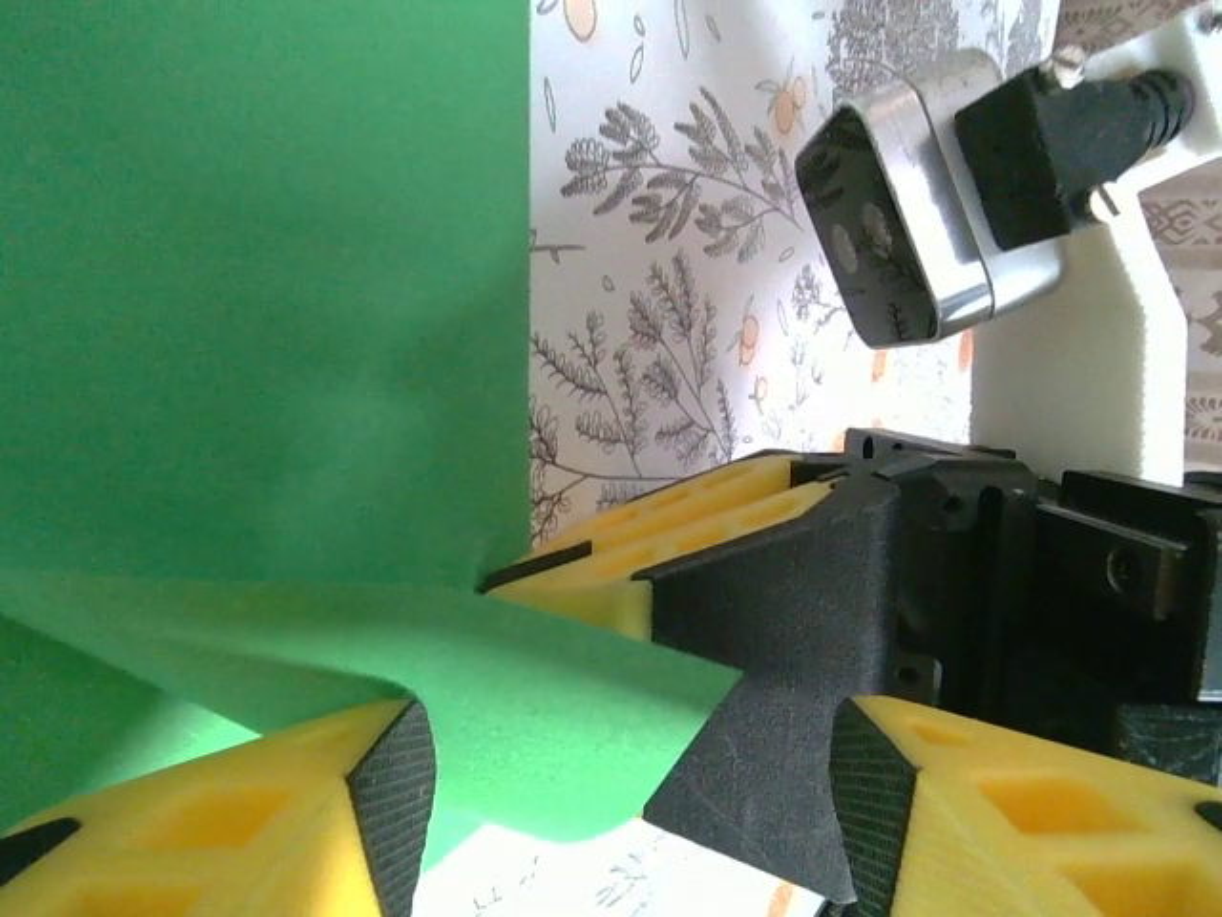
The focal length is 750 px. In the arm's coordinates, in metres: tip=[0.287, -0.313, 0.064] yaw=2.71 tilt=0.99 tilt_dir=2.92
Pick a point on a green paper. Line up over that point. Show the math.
Green paper: pixel (562, 717)
Where the gripper would land: (627, 730)
Error right in the image: about -0.002 m
Error up in the image: about 0.000 m
Image right, in the arm's axes = (cos(yaw), sin(yaw)) = (cos(2.71), sin(2.71)) = (-0.908, 0.418)
Image up, in the arm's axes = (-sin(yaw), cos(yaw)) = (-0.418, -0.908)
Move = error right * image right + error up * image up = -0.002 * (-0.908, 0.418) + 0.000 * (-0.418, -0.908) = (0.002, -0.001) m
Target = tip + move = (0.287, -0.313) + (0.002, -0.001) = (0.289, -0.314) m
Distance to move = sqrt(0.002^2 + (-0.001)^2) = 0.002 m
Lined up before the move (within 0.02 m)? 0.002 < 0.02, so yes
